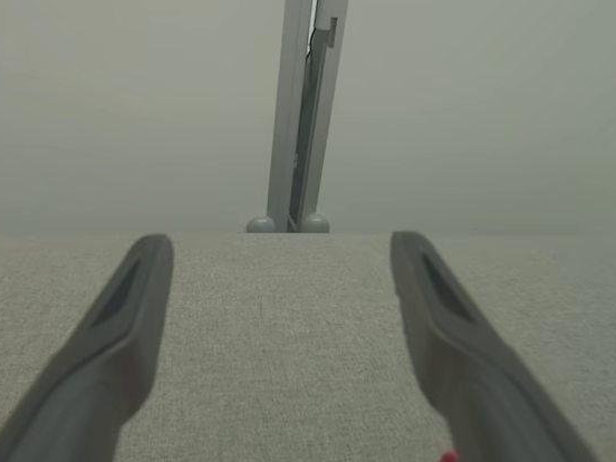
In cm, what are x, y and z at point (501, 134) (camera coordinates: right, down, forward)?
(25.7, -12.9, 72.5)

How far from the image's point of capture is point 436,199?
762 mm

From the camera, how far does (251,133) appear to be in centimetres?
66.5

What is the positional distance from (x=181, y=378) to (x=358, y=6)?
50.2cm

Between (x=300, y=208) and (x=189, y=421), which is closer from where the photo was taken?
(x=189, y=421)

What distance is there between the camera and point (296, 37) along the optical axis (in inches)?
24.51

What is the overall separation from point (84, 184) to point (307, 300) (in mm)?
428

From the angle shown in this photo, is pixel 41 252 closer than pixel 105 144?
Yes

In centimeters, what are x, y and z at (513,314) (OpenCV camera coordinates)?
(13.1, 5.3, 35.4)

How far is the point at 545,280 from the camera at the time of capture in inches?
15.83

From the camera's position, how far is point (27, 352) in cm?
27.6

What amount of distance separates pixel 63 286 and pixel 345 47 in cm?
44.6

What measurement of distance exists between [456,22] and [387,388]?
513 mm

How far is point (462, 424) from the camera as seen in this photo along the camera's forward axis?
0.075 metres

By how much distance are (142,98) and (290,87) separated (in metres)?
0.175

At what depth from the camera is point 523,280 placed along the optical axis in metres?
0.398

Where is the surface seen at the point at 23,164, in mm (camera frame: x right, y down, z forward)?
(-337, -79, 635)

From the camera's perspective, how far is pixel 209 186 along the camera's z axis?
2.263ft

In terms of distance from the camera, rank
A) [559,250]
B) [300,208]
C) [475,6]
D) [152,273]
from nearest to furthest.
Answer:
[152,273]
[559,250]
[475,6]
[300,208]

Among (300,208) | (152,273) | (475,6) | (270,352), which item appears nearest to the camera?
(152,273)

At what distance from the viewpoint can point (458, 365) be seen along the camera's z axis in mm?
77

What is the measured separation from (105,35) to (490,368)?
2.002ft

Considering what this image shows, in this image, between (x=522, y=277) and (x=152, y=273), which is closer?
(x=152, y=273)
